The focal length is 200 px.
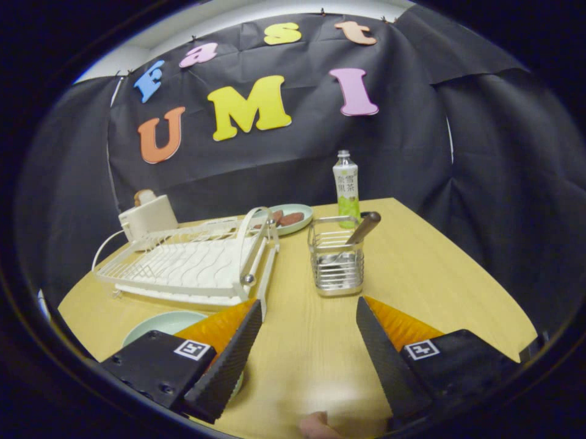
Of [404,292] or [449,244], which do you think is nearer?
[404,292]

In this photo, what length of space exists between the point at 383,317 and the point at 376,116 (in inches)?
31.98

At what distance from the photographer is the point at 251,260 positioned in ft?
0.861

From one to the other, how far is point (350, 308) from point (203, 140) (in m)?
0.862

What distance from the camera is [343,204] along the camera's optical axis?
44.7cm

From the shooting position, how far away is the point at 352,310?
230 millimetres

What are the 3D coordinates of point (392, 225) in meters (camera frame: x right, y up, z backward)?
(0.233, -0.016, -0.423)

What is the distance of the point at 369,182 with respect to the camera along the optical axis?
732mm

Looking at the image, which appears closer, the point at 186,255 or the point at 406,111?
the point at 186,255

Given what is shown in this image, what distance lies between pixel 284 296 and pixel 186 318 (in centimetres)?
16.4

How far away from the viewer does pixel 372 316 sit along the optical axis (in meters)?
0.103

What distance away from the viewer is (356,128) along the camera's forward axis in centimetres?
66.3

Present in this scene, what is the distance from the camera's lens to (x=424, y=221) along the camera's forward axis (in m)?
0.402

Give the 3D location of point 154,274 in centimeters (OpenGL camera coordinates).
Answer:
(-34.1, -14.6, -37.1)

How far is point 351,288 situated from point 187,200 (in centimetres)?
83.2

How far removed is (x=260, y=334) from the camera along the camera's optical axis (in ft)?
0.686

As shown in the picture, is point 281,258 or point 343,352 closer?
point 343,352

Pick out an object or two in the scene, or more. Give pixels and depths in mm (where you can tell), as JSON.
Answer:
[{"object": "spoon", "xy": [364, 229]}, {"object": "counter", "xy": [434, 274], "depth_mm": 234}]
